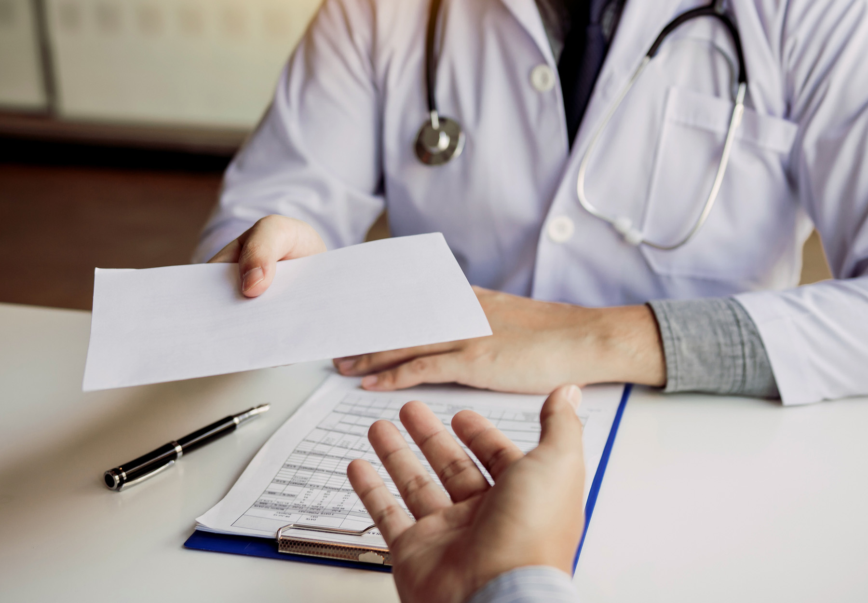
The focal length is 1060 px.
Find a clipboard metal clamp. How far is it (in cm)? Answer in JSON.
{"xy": [332, 546], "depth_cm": 59.1}
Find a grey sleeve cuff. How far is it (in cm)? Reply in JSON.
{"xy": [712, 349], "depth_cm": 75.8}
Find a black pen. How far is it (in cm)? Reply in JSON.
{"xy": [175, 451], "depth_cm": 67.7}
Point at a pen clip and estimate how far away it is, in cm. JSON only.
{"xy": [146, 475], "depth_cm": 66.2}
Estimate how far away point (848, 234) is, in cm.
86.6
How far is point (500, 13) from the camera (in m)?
0.943
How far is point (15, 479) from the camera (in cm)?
66.8
